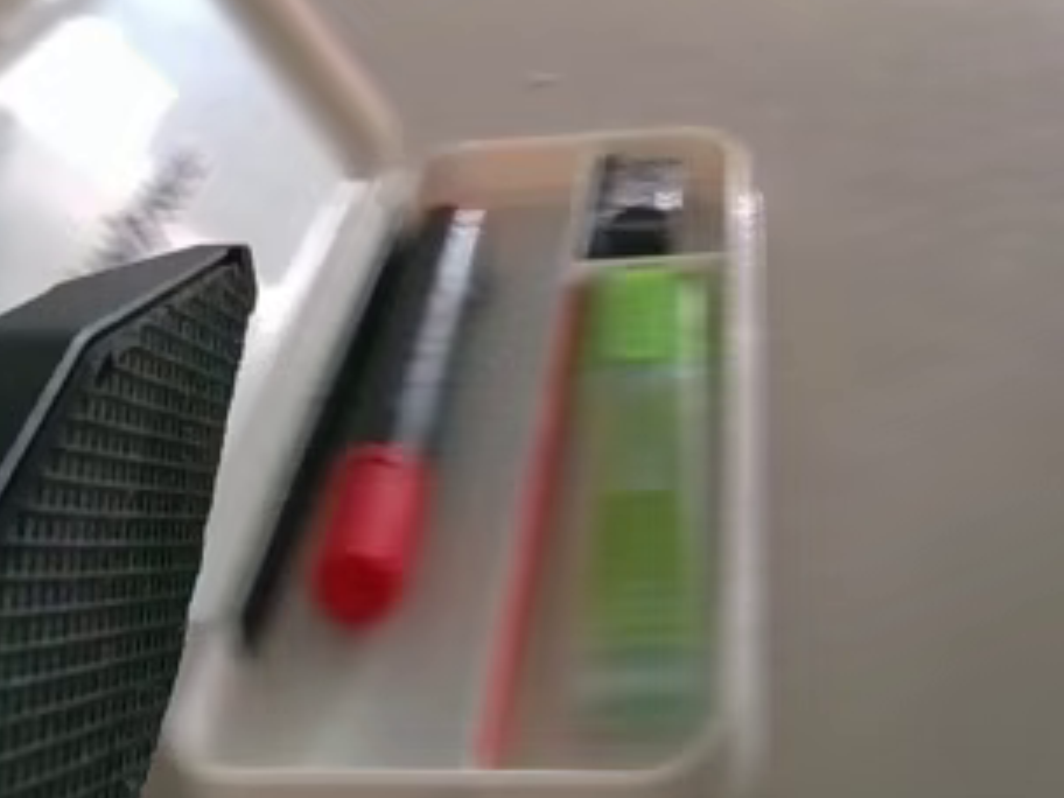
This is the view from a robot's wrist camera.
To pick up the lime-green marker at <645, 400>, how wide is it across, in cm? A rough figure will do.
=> Approx. 2 cm
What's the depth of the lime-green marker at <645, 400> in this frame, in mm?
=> Approx. 286 mm
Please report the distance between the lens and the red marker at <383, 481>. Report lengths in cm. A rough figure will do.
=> Approx. 27 cm
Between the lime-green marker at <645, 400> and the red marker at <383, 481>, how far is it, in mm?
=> Approx. 56 mm
